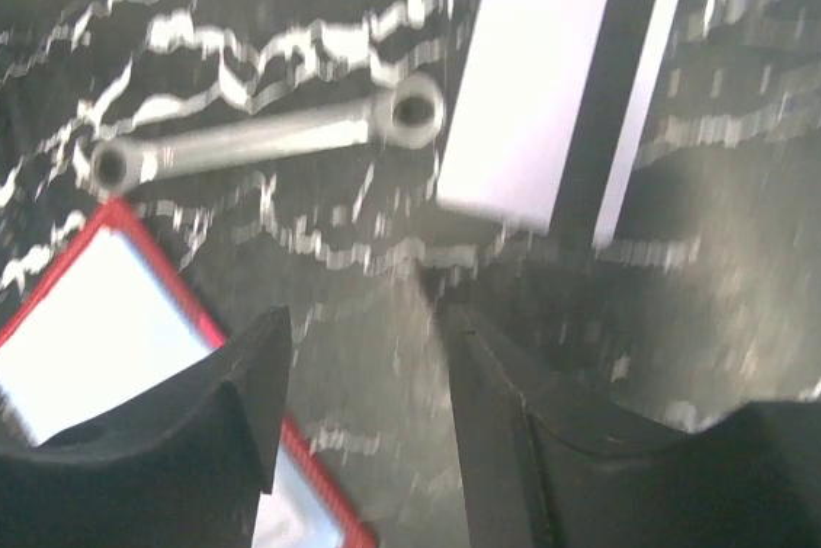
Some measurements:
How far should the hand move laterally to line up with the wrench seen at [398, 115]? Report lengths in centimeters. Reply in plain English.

Looks like 1.0 centimeters right.

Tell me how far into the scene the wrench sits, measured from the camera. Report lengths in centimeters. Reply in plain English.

Roughly 20.0 centimeters from the viewpoint.

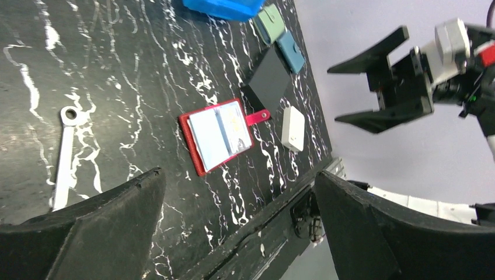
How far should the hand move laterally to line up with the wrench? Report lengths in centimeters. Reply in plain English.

Looks like 19.3 centimeters left.

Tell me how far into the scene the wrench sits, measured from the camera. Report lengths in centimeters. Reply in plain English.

Roughly 28.8 centimeters from the viewpoint.

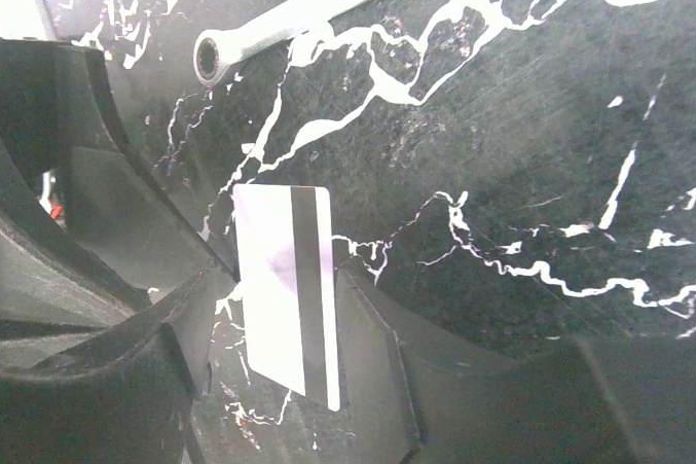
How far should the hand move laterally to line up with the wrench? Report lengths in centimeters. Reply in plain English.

Looks like 1.9 centimeters left.

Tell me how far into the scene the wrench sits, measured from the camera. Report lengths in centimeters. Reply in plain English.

Roughly 16.8 centimeters from the viewpoint.

